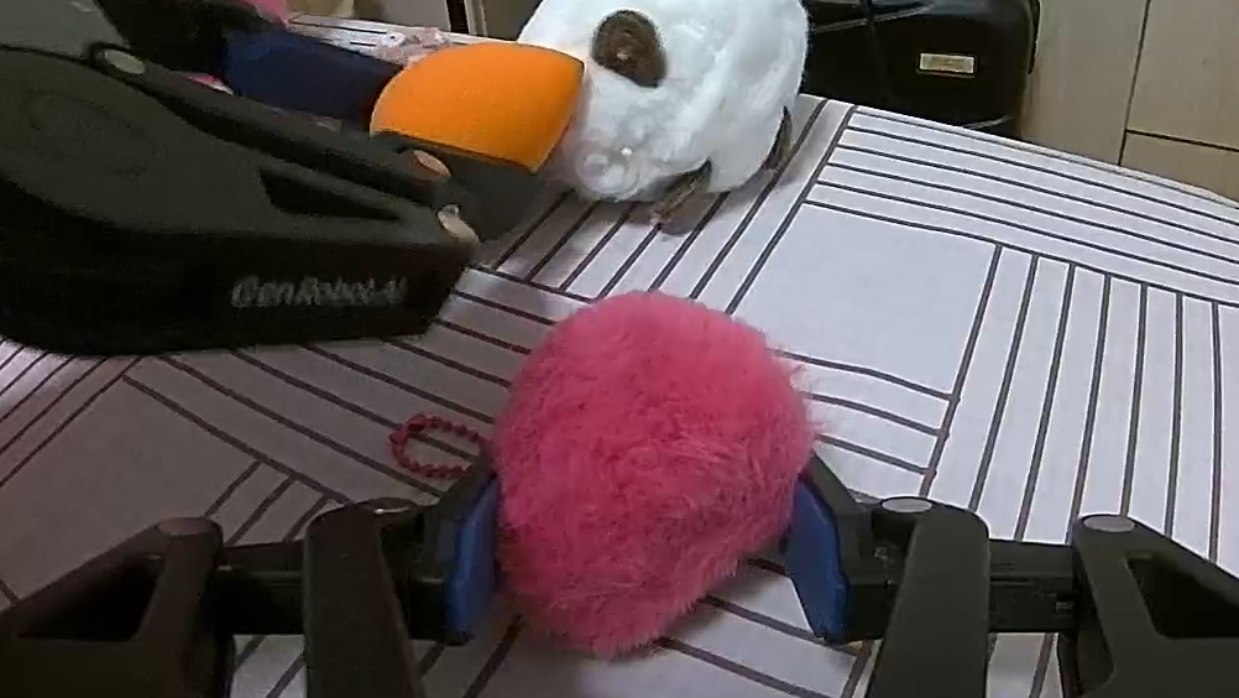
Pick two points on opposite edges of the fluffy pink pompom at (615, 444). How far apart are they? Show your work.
Real span ≈ 4.3 cm
Edge pixels: (538, 349), (724, 577)
Apparent span = √((724 - 538)² + (577 - 349)²) = 294 px
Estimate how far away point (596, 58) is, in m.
0.216
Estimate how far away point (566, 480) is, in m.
0.122
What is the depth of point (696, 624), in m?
0.149
